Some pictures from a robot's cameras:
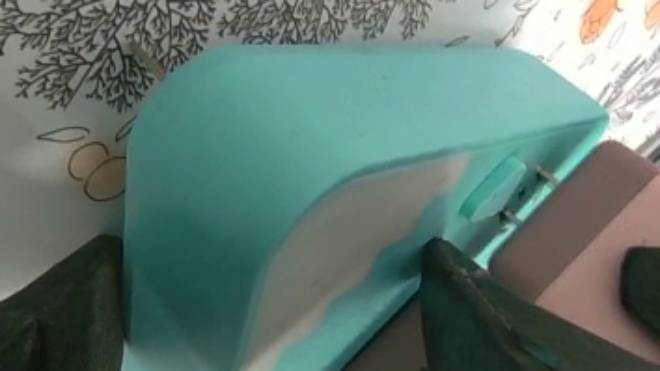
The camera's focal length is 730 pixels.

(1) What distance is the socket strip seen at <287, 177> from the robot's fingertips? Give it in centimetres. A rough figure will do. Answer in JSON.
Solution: {"estimate_cm": 5}
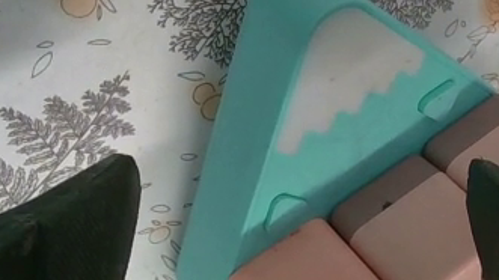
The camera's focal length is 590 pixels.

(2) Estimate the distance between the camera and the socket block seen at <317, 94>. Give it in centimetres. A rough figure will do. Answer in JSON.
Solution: {"estimate_cm": 17}
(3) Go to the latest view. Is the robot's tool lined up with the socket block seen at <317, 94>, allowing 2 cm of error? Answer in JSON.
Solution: {"estimate": true}
